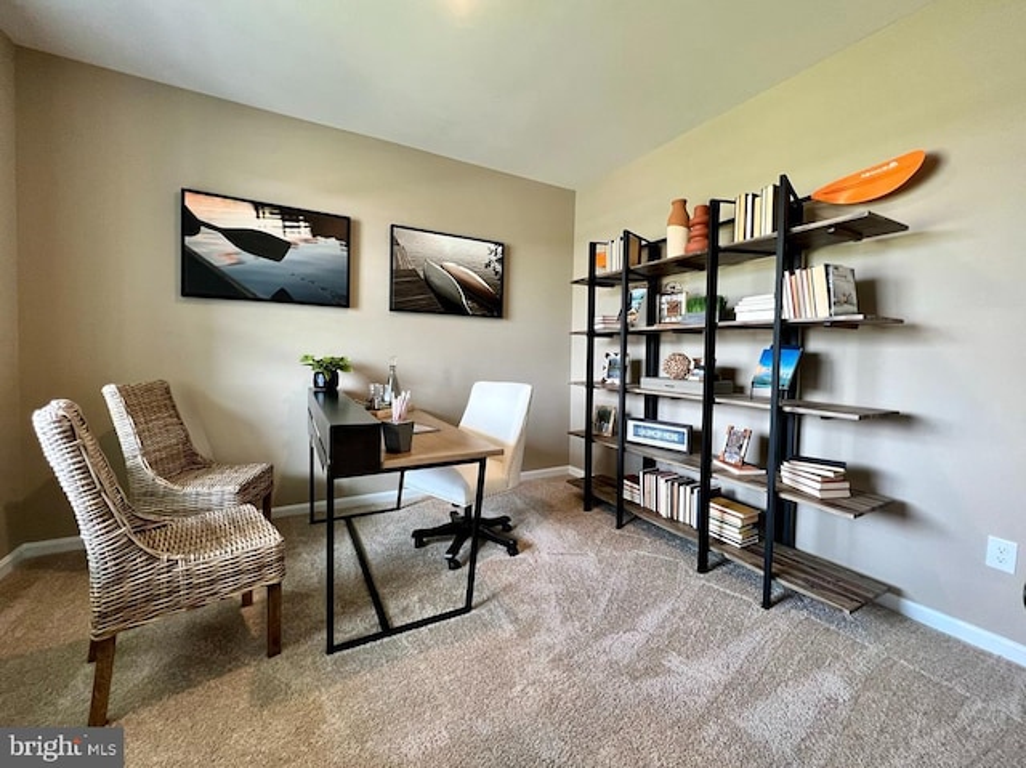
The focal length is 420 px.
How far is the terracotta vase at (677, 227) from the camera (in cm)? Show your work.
Endpoints: (678, 198), (676, 256)
Real size ≈ 34.5 cm
Size in the image = √((678 − 676)² + (256 − 198)²) = 58 px
Depth = focal length × real size ÷ size in the image = 420 × 34.5 ÷ 58 = 249.8 cm
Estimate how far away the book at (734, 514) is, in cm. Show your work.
Endpoints: (709, 504), (758, 521)
Real size ≈ 27.0 cm
Size in the image = √((758 − 709)² + (521 − 504)²) = 52 px
Depth = focal length × real size ÷ size in the image = 420 × 27.0 ÷ 52 = 218.1 cm
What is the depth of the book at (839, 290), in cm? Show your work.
Endpoints: (839, 264), (845, 316)
Real size ≈ 21.7 cm
Size in the image = √((845 − 839)² + (316 − 264)²) = 52 px
Depth = focal length × real size ÷ size in the image = 420 × 21.7 ÷ 52 = 175.3 cm
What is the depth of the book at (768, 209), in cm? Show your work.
Endpoints: (767, 185), (764, 236)
Real size ≈ 24.2 cm
Size in the image = √((767 − 764)² + (236 − 185)²) = 51 px
Depth = focal length × real size ÷ size in the image = 420 × 24.2 ÷ 51 = 199.3 cm
